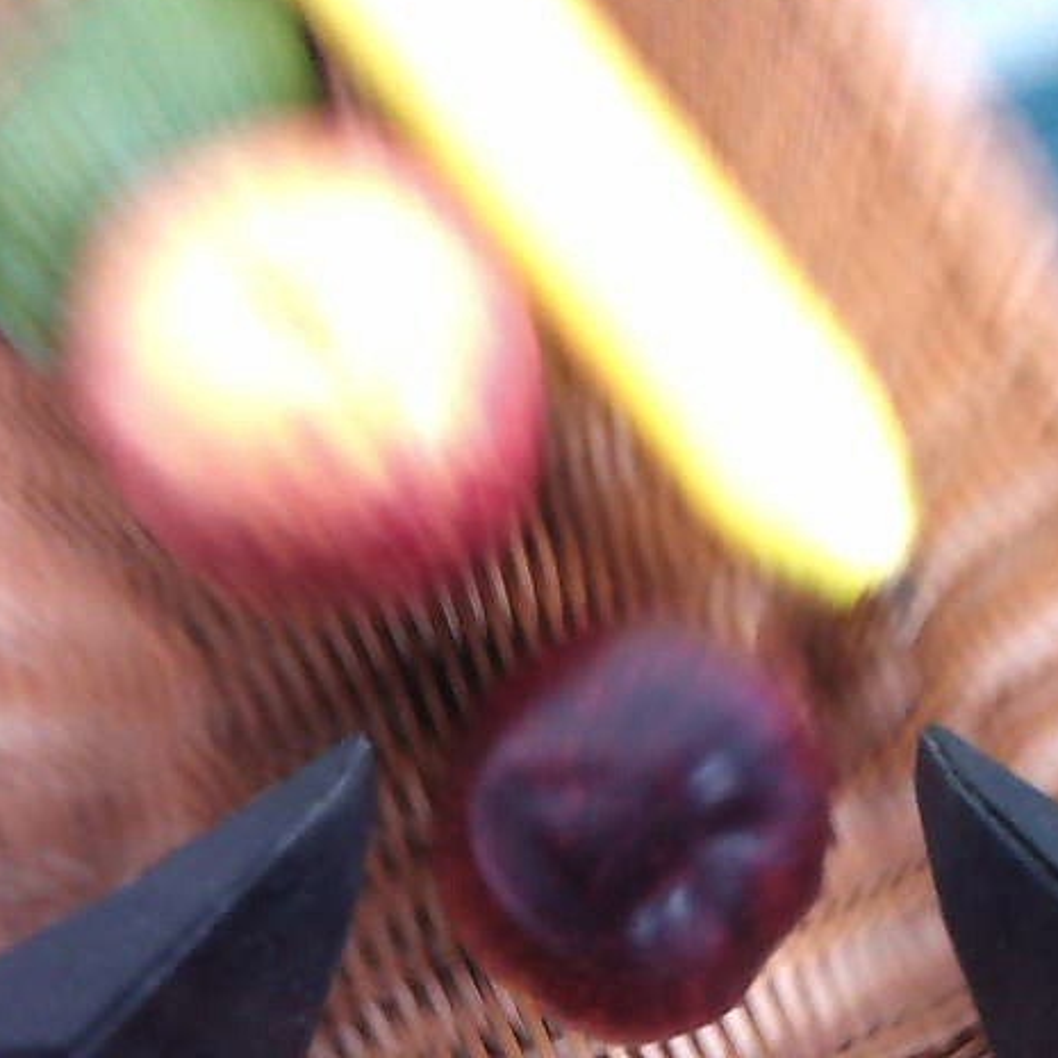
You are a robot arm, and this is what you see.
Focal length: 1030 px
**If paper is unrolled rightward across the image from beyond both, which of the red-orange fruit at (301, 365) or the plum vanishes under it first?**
The red-orange fruit.

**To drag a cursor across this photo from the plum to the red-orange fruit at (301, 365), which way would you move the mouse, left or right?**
Left.

